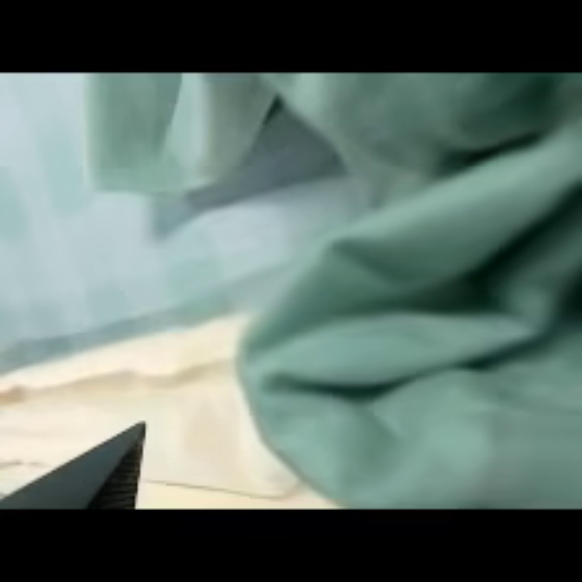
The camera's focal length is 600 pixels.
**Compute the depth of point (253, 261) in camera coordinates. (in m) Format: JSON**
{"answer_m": 0.250}

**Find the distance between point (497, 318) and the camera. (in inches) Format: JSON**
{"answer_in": 7.1}

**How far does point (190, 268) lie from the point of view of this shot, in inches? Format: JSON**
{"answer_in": 11.1}

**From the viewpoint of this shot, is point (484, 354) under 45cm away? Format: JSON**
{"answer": true}

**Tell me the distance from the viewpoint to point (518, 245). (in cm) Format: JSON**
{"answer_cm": 16.7}

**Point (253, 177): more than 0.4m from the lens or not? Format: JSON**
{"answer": false}

